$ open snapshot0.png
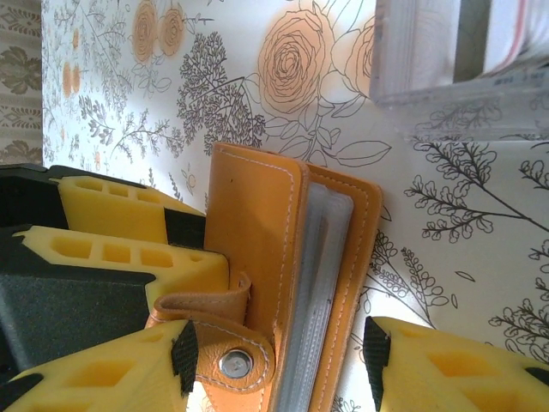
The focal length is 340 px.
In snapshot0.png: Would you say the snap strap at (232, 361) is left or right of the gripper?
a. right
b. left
b. left

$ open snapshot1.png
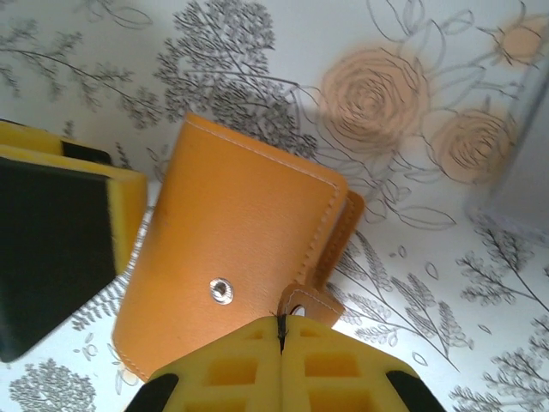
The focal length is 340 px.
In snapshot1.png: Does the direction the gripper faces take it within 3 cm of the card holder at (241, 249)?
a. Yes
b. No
a. Yes

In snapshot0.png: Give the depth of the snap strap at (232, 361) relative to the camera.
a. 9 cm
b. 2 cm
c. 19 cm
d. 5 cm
a. 9 cm

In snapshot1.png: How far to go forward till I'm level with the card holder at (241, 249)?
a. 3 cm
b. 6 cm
a. 3 cm

